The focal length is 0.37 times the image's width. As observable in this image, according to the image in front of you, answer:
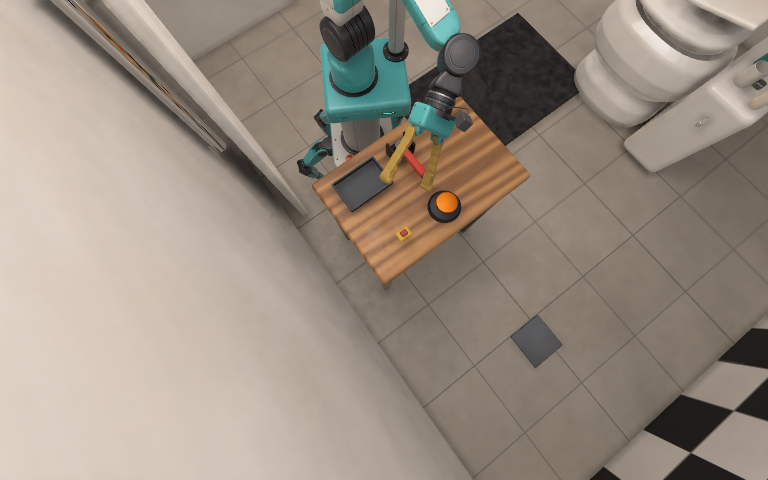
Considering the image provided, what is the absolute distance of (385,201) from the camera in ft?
3.293

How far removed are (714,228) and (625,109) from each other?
866mm

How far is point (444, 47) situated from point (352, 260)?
4.276 feet

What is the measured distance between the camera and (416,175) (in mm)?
1022

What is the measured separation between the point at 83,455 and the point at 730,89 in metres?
2.196

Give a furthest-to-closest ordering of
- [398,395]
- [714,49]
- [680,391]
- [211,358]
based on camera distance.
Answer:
1. [680,391]
2. [714,49]
3. [398,395]
4. [211,358]

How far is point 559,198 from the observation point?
5.975 ft

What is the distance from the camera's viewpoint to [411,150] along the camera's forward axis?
1.020 metres

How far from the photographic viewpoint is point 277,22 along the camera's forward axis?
2.090m

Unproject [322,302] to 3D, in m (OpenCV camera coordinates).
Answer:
(-0.198, 0.201, 0.981)

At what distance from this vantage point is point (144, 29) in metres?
0.578

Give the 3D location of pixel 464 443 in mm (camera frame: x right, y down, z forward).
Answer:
(411, 1038, 1555)

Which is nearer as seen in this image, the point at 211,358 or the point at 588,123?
the point at 211,358

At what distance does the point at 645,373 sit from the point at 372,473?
6.128 ft

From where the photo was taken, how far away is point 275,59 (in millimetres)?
2029

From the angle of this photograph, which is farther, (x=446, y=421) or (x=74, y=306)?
(x=446, y=421)

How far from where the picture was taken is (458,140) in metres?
1.048

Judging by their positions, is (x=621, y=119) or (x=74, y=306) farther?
(x=621, y=119)

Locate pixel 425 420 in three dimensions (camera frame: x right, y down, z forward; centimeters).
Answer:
(18.5, 80.5, 135.9)

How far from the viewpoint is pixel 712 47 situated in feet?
4.451

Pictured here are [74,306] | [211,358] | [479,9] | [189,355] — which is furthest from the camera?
[479,9]

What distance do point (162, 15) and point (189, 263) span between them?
2.141 metres

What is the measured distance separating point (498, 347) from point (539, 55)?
1875 mm
